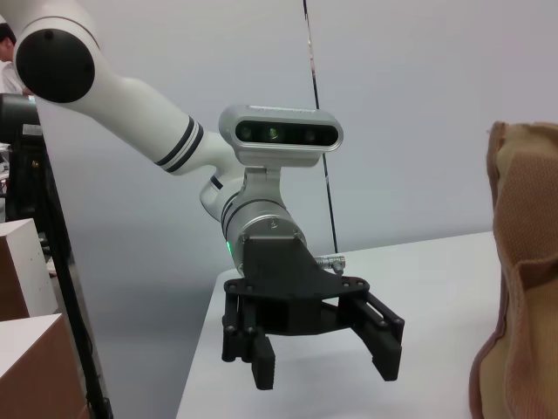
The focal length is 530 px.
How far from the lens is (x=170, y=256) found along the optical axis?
83.2 centimetres

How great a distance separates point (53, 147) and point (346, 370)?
538 mm

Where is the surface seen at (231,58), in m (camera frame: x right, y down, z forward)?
(-0.076, -0.215, 0.750)

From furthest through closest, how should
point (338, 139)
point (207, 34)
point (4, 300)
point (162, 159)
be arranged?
point (4, 300)
point (207, 34)
point (162, 159)
point (338, 139)

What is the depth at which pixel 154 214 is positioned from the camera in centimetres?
81.3

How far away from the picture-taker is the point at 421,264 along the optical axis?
0.76 metres

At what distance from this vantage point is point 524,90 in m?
0.78

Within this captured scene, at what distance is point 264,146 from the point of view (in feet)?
1.41

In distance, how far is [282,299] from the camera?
0.35 meters

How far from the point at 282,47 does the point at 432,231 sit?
0.36 meters

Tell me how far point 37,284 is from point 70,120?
1.79 m

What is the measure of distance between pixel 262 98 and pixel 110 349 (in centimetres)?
47.9

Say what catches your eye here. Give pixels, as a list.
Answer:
- bag (522, 262)

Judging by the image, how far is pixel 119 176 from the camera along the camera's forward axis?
0.80 meters

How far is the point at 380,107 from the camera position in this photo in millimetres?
777

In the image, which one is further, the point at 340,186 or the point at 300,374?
the point at 340,186

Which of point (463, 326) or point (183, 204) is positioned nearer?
point (463, 326)

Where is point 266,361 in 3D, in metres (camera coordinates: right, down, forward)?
(-0.011, 0.089, 0.313)
